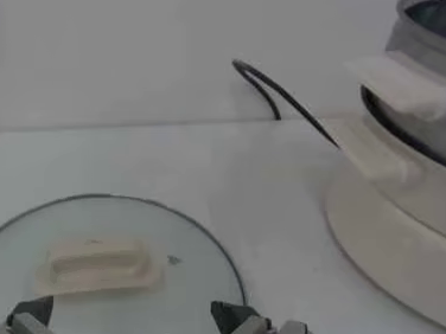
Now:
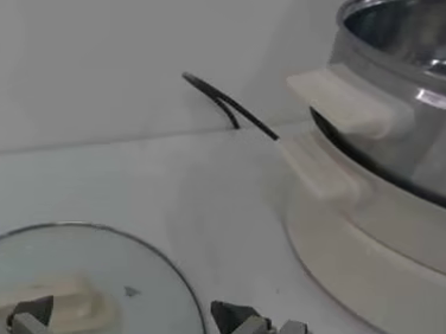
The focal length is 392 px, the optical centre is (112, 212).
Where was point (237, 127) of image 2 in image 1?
[279, 118]
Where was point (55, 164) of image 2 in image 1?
[101, 141]
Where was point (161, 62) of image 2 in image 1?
[212, 49]
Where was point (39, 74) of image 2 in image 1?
[94, 54]
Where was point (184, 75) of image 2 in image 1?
[234, 62]
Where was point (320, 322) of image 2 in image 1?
[356, 301]
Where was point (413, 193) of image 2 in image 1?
out of view
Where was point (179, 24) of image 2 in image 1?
[232, 12]
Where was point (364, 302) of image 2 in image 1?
[402, 284]
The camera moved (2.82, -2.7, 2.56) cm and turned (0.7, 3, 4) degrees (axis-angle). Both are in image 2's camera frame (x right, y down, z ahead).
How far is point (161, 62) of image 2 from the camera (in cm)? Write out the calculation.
Match in image 1: (212, 49)
Lens distortion: small
Corrected for the turn = (212, 49) rotated by (-0.7, -3, -4) degrees = (179, 51)
Shift in x = 179 - 161 = 18 px
Pixels from centre = 179 - 112 = 67 px
Depth = (focal length · move right - pixels from centre · move ahead) / shift = (392 · 2.82 - 67 · 2.56) / 18 = (1105.44 - 171.52) / 18 = 933.92 / 18 = 51.9 cm
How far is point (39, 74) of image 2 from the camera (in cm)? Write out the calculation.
Match in image 1: (94, 54)
Lens distortion: small
Corrected for the turn = (94, 54) rotated by (-0.7, -3, -4) degrees = (63, 61)
Shift in x = 63 - 39 = 24 px
Pixels from centre = 63 - 112 = -49 px
Depth = (focal length · move right - pixels from centre · move ahead) / shift = (392 · 2.82 - (-49) · 2.56) / 24 = (1105.44 - (-125.44)) / 24 = 1230.88 / 24 = 51.3 cm
